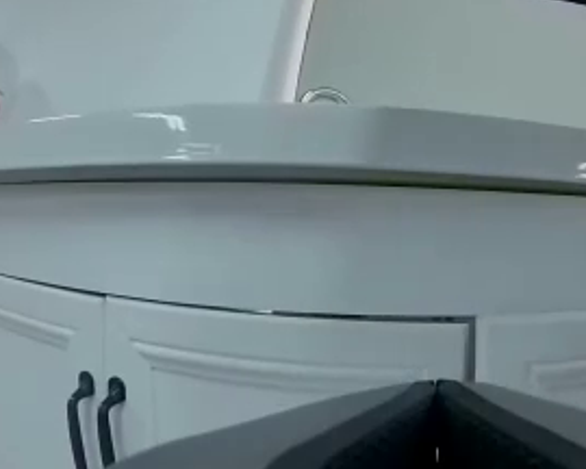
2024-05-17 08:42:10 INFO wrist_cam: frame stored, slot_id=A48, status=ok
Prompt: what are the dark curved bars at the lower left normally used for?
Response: pulling the cabinet doors open

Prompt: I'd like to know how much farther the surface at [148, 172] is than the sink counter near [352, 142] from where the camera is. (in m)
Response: 0.054m

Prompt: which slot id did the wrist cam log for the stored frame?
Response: A48

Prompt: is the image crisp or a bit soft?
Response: a bit soft

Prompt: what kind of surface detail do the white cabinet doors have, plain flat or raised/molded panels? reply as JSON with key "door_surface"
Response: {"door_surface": "raised/molded panels"}

